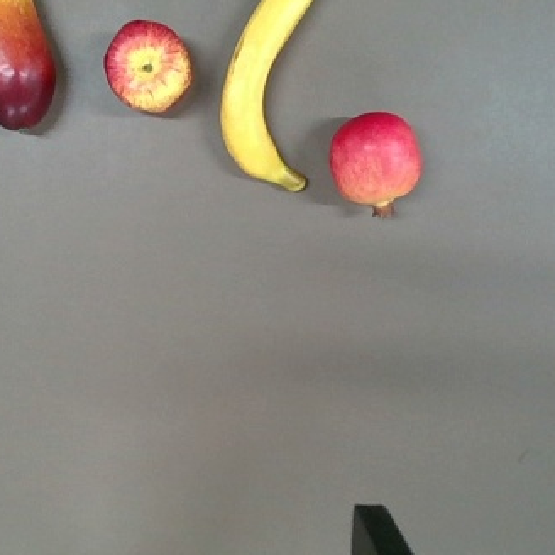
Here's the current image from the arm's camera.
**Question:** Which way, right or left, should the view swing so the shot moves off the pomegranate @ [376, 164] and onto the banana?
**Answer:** Left.

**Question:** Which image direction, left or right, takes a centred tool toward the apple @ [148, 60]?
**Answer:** Left.

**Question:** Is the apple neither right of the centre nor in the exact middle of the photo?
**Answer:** Yes.

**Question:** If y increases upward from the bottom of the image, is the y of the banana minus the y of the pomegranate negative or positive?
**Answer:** Positive.

